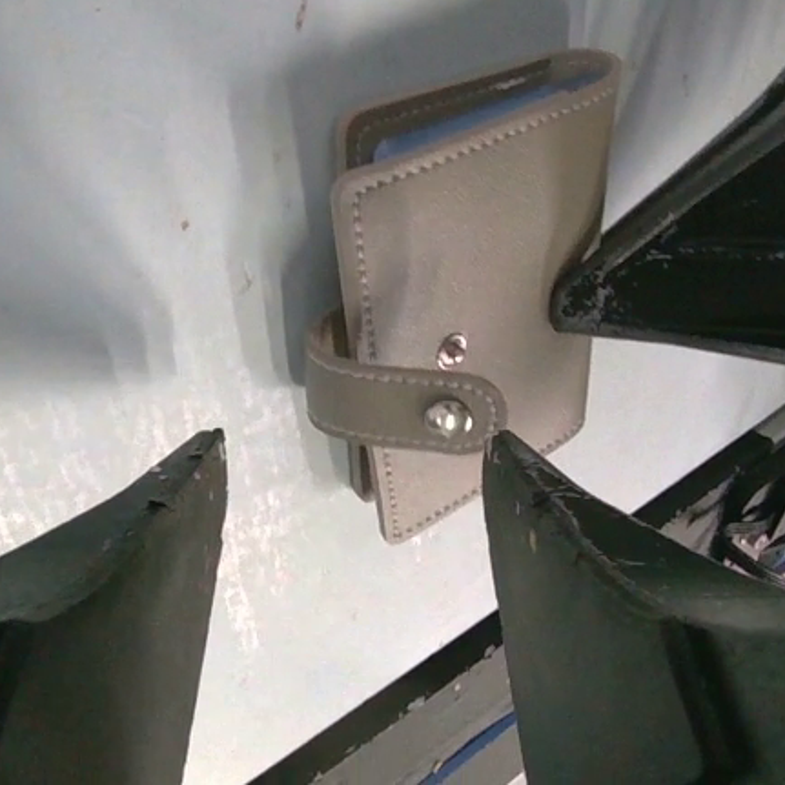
claw tip to the grey-taupe card holder located at (470, 184) distance:
6 cm
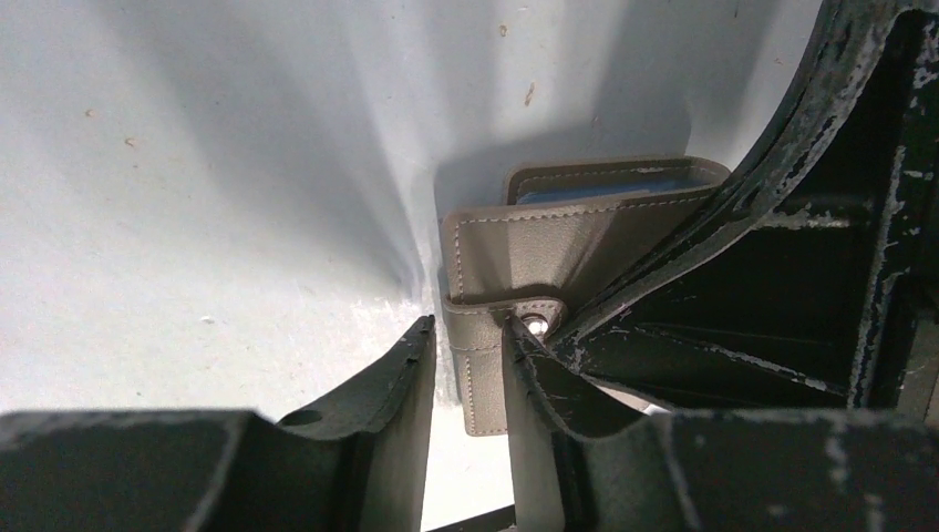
claw tip to the grey-taupe card holder located at (539, 249) distance:
3 cm
